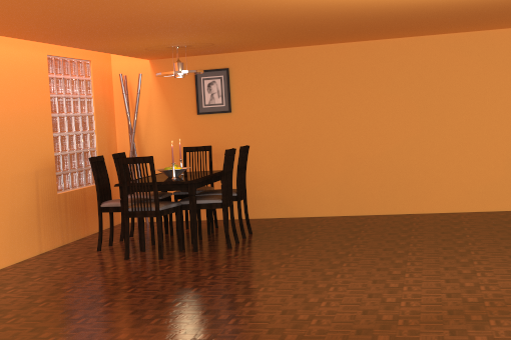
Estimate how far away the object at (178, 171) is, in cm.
766.1
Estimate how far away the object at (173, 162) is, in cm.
737.8
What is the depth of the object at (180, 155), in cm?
791.9
